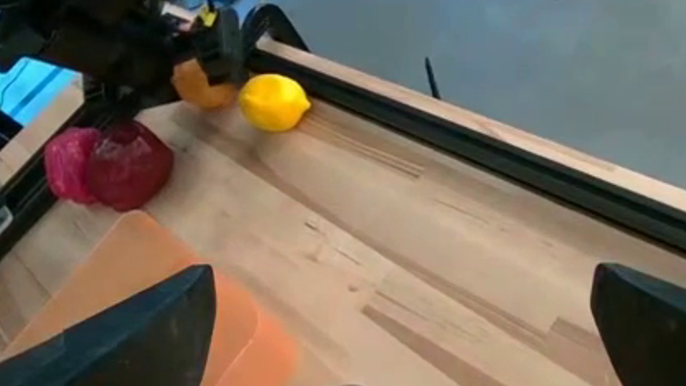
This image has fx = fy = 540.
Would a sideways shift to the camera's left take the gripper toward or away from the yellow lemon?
Toward.

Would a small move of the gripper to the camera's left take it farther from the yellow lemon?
No.

